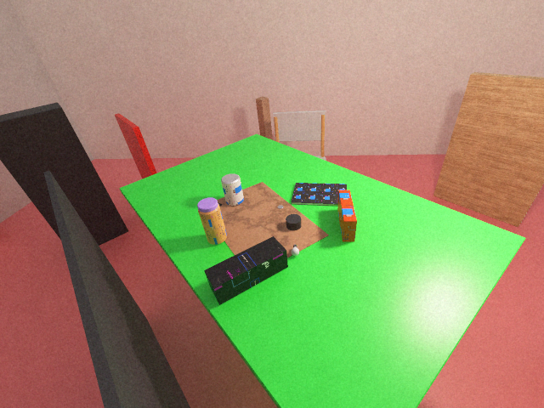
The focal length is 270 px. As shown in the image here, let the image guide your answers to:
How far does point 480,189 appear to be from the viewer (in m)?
2.16

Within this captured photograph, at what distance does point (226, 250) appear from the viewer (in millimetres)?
886

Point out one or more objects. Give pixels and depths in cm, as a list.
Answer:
- cylinder [293,222]: 91.6 cm
- can [232,189]: 103.2 cm
- box [246,269]: 71.3 cm
- book [317,194]: 107.7 cm

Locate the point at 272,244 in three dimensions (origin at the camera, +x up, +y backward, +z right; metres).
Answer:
(-0.117, -0.781, 0.001)

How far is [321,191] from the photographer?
3.572 ft

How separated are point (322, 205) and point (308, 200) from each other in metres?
0.06

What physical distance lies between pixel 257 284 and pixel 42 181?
2014mm

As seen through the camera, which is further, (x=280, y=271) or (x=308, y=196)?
(x=308, y=196)

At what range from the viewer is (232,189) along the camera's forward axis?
1.03 meters

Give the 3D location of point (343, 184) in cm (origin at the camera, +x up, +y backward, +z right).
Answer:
(8.3, -111.8, 29.7)

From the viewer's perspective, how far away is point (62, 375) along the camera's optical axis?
4.943 feet

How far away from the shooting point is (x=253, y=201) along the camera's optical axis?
1090 mm

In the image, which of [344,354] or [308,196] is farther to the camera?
[308,196]

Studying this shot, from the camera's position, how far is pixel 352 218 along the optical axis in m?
0.82

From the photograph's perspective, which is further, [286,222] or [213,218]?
[286,222]

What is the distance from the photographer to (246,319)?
0.68m

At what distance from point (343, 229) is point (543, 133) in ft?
6.04

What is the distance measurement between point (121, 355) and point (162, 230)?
49.8 cm
